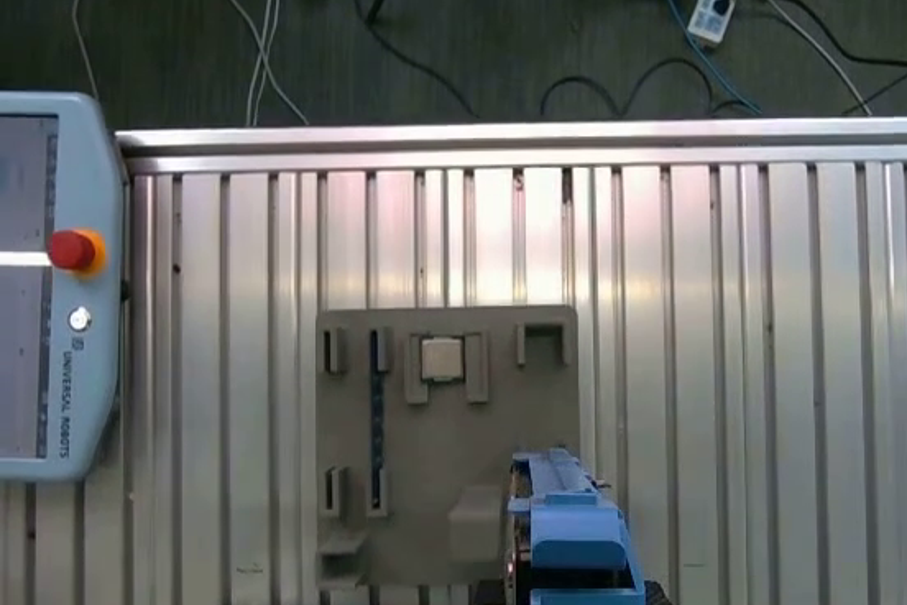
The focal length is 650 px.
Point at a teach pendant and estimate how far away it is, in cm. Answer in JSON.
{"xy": [50, 286], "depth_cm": 49.2}
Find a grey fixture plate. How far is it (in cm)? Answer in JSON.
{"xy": [446, 452], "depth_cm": 51.4}
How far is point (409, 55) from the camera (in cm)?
139.2
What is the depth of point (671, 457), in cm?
52.5
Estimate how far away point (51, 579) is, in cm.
52.1
